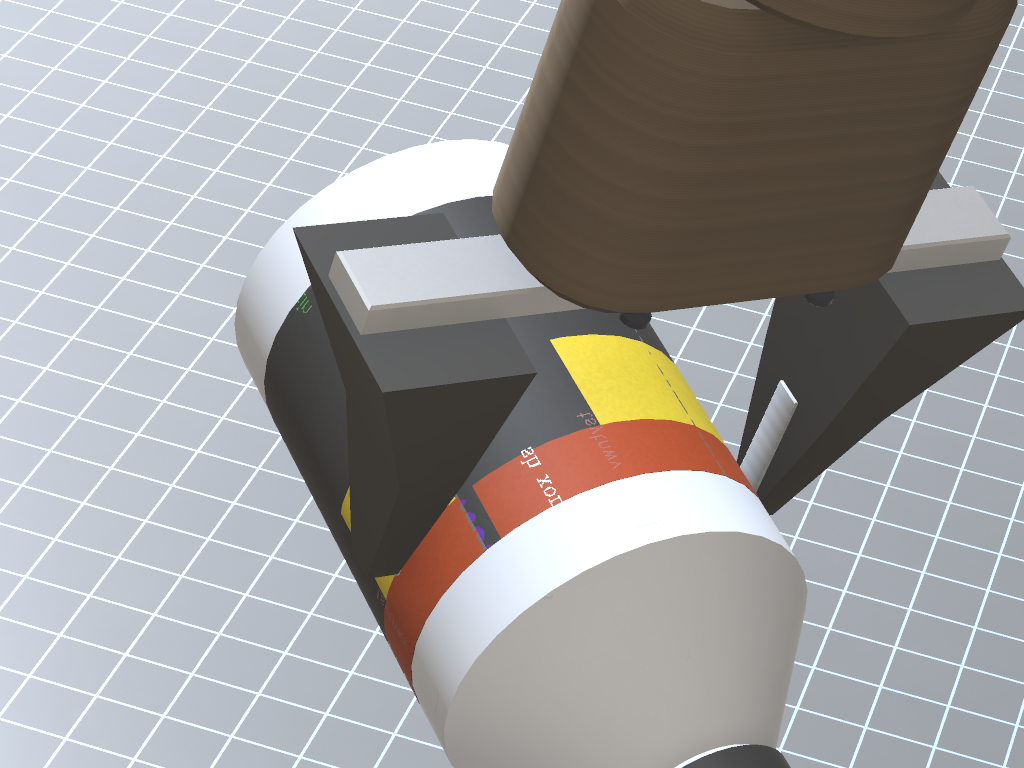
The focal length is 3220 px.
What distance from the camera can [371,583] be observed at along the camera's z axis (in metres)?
0.547

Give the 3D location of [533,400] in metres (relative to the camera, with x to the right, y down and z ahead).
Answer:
(0.004, 0.003, 0.534)

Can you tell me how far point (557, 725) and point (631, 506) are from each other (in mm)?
37

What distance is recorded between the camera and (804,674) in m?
0.949

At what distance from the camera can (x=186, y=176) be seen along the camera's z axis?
45.26 inches

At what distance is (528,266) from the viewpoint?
1.591ft

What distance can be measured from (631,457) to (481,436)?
0.039m

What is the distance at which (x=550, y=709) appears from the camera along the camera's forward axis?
1.697 ft

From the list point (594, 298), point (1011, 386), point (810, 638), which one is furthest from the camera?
point (1011, 386)

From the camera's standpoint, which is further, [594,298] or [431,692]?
[431,692]

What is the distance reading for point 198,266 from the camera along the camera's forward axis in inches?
43.32

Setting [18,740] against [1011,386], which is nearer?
[18,740]

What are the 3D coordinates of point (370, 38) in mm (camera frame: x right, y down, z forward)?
(-55, -134, 1252)

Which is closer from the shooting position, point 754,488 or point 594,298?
point 594,298

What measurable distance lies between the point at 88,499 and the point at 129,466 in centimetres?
2.2

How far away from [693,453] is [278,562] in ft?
1.459

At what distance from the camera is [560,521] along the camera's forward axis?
1.705ft

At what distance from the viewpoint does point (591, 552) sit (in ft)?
1.691

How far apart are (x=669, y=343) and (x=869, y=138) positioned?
0.615 meters

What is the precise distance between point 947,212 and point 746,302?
1.925 feet

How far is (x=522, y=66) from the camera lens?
124.7 cm

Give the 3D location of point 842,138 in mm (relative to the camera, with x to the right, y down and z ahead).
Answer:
(49, -36, 475)

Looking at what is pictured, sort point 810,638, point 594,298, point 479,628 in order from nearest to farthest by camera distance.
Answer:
point 594,298 → point 479,628 → point 810,638
